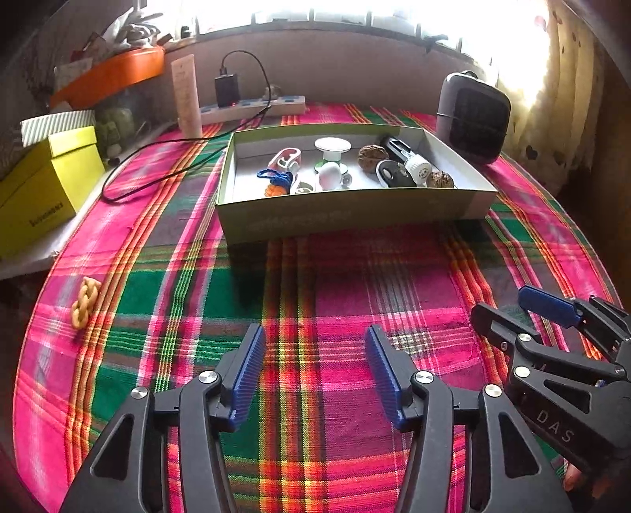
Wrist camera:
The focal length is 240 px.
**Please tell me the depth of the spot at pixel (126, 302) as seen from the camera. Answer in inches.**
5.3 in

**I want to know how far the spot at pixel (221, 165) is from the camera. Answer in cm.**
25.0 cm

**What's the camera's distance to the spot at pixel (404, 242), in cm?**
17.3 cm

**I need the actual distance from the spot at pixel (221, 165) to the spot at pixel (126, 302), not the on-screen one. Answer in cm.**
18.6 cm

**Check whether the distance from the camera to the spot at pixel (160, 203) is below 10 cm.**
no

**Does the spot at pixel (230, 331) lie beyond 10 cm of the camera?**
yes

